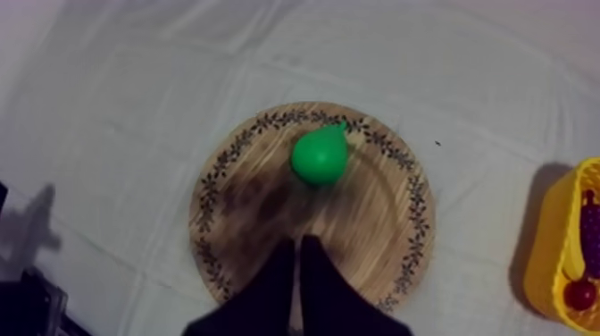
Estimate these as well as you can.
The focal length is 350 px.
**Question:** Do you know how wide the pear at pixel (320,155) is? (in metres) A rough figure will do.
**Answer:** Side to side, the width of the pear at pixel (320,155) is about 0.07 m.

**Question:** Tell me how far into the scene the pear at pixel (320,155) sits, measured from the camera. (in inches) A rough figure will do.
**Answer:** Relative to the camera, the pear at pixel (320,155) sits at a depth of 15 in.

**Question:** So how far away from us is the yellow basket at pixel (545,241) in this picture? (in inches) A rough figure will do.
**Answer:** From the lens, the yellow basket at pixel (545,241) is about 14 in away.

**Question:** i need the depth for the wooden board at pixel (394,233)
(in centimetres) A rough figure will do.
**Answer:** From the lens, the wooden board at pixel (394,233) is about 42 cm away.

